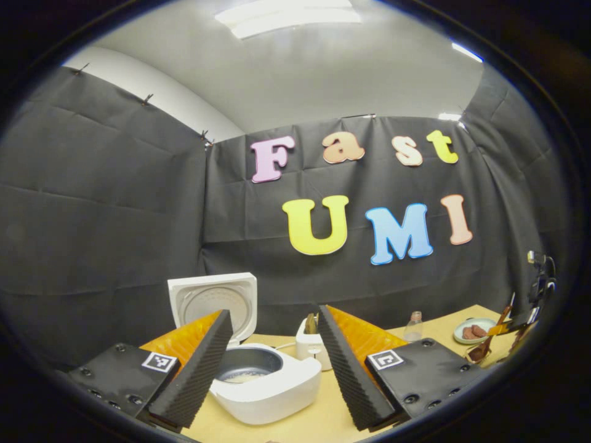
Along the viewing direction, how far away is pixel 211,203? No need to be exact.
About 1178 mm from the camera.
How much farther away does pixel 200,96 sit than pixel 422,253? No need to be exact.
About 1418 mm further away.
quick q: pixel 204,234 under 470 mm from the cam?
Nope.
